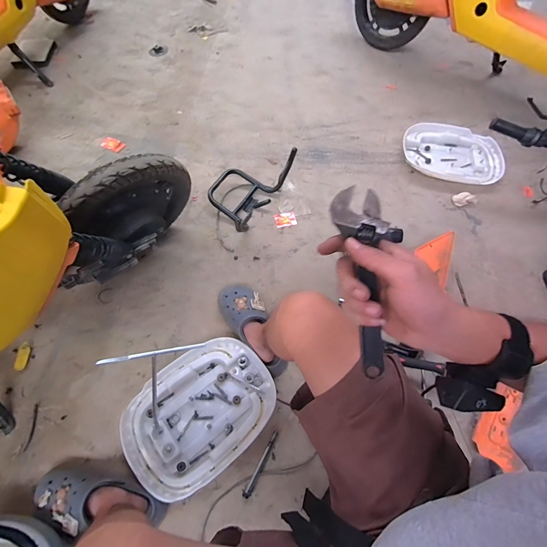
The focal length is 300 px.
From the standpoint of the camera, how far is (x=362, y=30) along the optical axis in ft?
4.923

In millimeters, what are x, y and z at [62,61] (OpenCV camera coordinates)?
(-977, -979, 1405)

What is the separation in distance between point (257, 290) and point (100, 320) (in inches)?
17.93

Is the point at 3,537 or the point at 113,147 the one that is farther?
the point at 113,147

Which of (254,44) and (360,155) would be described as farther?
(254,44)

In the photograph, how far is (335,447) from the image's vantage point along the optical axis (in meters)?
0.424

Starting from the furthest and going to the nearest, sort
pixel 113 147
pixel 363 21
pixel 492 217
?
pixel 363 21, pixel 113 147, pixel 492 217

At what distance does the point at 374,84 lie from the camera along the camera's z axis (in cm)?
136.9

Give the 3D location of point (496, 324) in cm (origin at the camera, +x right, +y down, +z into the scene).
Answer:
(20.6, 4.7, 28.1)

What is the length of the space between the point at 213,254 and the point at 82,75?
1.143 meters

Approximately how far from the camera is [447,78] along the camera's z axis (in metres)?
1.409

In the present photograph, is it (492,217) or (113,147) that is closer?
(492,217)

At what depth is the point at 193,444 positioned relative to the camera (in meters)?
0.719

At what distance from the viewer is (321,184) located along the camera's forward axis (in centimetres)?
109.1

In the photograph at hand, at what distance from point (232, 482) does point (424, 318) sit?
2.135ft

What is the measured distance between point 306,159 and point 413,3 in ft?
2.751

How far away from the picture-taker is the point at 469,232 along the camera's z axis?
1.019 m

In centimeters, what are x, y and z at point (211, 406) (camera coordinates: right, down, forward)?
(-15.4, 33.2, 75.8)

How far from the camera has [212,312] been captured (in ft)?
2.888

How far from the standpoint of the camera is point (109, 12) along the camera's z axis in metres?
1.621

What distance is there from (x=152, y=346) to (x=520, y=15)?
5.594 ft

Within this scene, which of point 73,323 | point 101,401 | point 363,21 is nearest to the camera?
point 101,401

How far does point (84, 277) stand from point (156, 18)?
1632 millimetres
